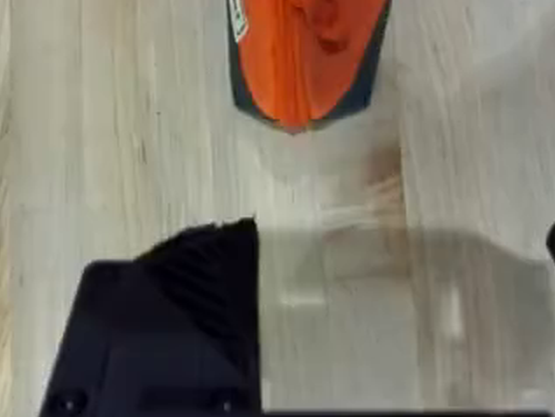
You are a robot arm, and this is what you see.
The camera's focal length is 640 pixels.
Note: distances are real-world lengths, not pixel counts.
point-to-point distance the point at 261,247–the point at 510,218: 13.5 centimeters
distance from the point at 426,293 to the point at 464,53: 13.4 centimeters
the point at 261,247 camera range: 35.5 centimeters
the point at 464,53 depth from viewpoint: 35.5 centimeters
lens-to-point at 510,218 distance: 34.4 centimeters
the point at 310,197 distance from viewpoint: 35.6 centimeters
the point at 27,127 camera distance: 37.7 centimeters
